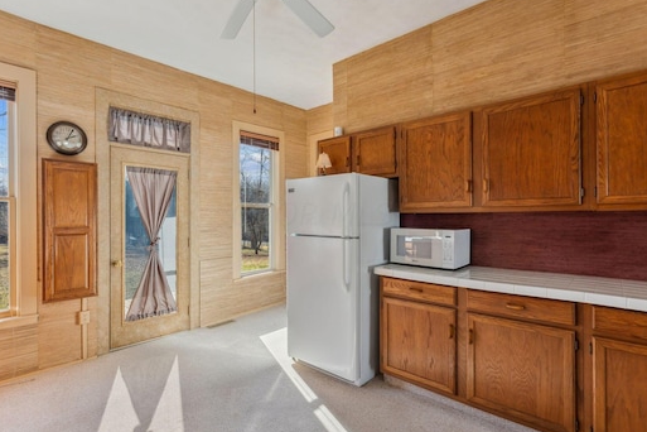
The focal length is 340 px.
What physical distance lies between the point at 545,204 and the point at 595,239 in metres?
0.45

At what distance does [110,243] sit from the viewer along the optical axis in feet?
10.7

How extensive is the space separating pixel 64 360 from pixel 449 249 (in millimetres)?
3444

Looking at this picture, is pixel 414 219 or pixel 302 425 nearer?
pixel 302 425

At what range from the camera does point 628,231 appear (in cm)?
223

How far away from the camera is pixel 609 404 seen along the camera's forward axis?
72.3 inches

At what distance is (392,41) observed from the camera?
319 centimetres

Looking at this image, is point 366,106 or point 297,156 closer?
point 366,106

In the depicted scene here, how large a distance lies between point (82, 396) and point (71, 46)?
299 cm

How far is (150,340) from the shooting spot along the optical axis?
3585 mm

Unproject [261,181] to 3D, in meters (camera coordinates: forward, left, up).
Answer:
(4.79, 0.89, 0.50)

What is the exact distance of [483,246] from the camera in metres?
2.80

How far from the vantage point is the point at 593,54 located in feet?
7.40

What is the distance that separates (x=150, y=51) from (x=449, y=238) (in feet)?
11.0

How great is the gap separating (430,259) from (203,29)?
2.75m

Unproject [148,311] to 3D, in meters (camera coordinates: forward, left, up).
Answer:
(3.59, 1.90, -1.03)

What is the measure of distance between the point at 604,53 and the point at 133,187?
404cm

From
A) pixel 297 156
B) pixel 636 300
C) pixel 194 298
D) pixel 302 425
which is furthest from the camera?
pixel 297 156

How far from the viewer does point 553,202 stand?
224cm

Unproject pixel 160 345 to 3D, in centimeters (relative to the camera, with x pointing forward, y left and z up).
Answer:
(346, 170, -134)

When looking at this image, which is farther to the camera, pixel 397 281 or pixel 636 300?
pixel 397 281

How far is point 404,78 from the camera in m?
3.13

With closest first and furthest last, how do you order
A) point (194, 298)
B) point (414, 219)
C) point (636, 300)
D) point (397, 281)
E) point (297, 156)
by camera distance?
point (636, 300) → point (397, 281) → point (414, 219) → point (194, 298) → point (297, 156)
